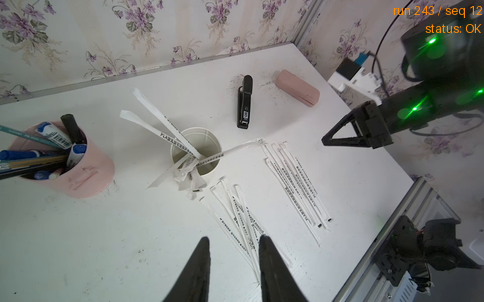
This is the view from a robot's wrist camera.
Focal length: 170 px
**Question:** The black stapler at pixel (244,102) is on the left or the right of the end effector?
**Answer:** right

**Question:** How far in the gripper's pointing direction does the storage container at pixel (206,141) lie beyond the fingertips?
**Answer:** about 26.3 cm

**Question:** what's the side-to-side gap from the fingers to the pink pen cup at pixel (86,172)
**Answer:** 24.7 cm to the left

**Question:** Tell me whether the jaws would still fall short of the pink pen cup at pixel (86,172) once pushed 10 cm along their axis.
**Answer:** yes

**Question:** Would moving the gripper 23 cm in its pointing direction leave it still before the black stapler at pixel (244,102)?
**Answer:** yes

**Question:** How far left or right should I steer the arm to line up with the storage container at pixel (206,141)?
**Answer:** 6.8 cm to the left

